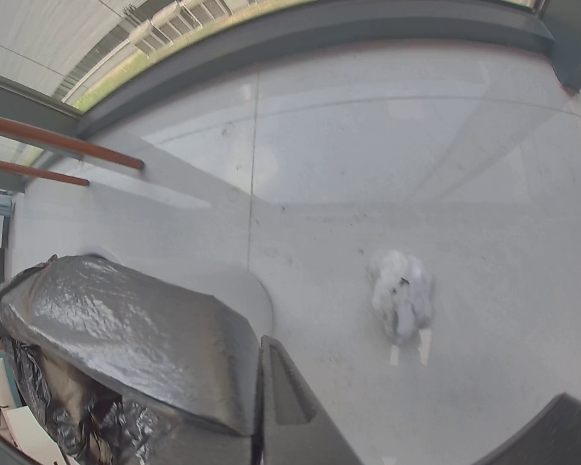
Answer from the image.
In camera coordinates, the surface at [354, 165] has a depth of 32 centimetres.
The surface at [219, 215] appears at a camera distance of 38 centimetres.
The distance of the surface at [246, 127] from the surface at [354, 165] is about 21 centimetres.
